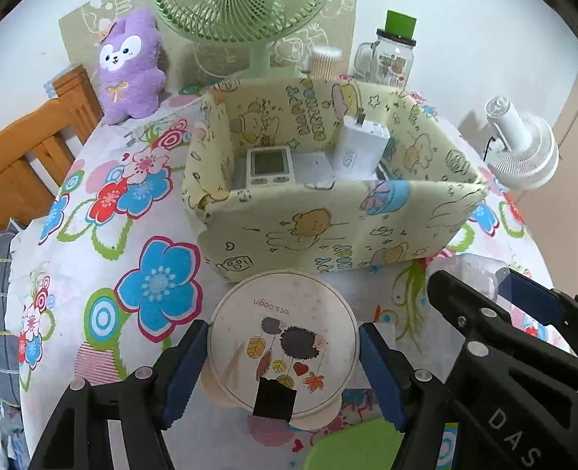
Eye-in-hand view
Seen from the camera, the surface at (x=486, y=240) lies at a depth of 8.9 inches.
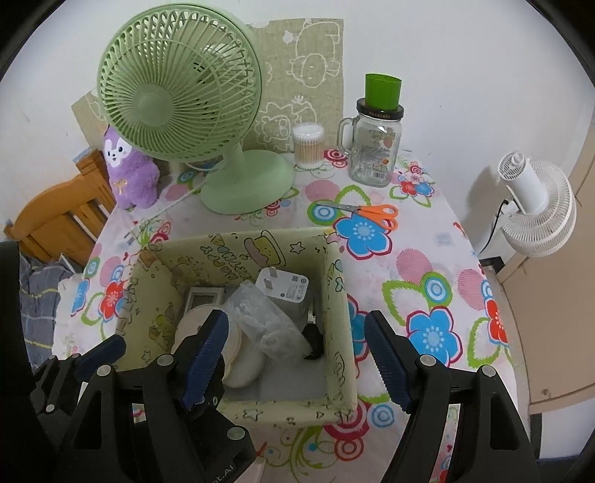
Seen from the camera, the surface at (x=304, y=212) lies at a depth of 13.5 inches.
